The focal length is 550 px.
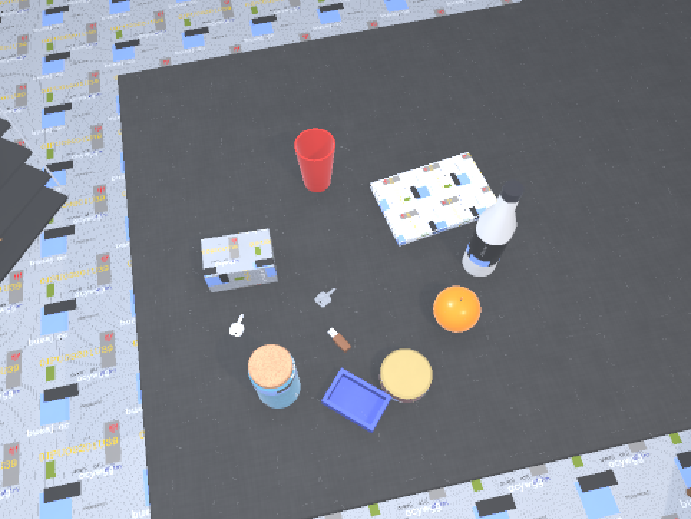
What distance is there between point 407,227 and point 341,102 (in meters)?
0.35

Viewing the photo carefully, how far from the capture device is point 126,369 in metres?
1.86

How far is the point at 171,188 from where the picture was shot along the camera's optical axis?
1111 mm

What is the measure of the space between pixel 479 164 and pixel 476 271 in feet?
0.84

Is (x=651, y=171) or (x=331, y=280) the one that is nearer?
(x=331, y=280)

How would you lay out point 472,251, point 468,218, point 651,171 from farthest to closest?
point 651,171 > point 468,218 > point 472,251

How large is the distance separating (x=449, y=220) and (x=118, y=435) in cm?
134.1

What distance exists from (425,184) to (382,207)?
0.331ft

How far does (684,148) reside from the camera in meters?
1.16

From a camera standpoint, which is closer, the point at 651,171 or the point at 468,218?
the point at 468,218

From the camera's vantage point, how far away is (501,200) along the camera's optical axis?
846 mm

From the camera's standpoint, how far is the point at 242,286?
1000 millimetres

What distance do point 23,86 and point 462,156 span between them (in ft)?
7.40

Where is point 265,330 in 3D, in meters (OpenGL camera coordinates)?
(-0.141, -0.126, -0.964)

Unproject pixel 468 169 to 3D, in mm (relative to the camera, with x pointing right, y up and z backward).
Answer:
(243, 177, -1117)

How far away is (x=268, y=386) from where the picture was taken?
0.79 m

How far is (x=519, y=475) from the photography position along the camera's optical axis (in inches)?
67.10

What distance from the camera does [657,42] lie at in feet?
4.28

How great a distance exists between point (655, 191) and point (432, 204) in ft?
1.44

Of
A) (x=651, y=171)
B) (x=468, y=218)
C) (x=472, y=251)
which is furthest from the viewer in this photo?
(x=651, y=171)

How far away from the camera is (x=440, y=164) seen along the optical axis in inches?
44.24

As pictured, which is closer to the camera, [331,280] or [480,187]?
[331,280]

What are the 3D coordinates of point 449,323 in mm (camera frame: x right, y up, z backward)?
(173, -107, -918)
